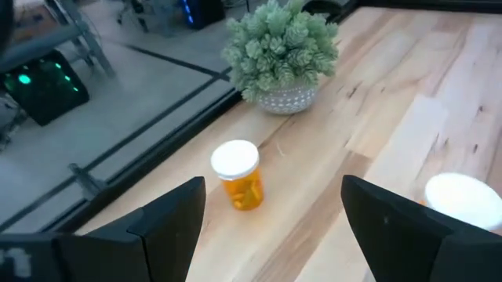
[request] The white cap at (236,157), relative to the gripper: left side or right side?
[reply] From the hand's current position, the white cap at (236,157) is to the left.
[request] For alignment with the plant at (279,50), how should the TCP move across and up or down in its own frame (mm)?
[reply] To line the gripper up with the plant at (279,50) in its own frame, it should move 21 millimeters to the right and 57 millimeters up.
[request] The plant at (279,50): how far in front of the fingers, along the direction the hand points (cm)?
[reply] In the pointing direction, the distance still to close between the jaws and the plant at (279,50) is 22.9 centimeters.
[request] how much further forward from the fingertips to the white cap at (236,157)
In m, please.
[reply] In the gripper's forward direction, the gap from the tips to the white cap at (236,157) measures 0.134 meters.
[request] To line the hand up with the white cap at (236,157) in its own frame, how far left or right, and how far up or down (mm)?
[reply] The sideways and vertical offset from the gripper's axis to the white cap at (236,157) is 27 millimeters to the left and 42 millimeters down.
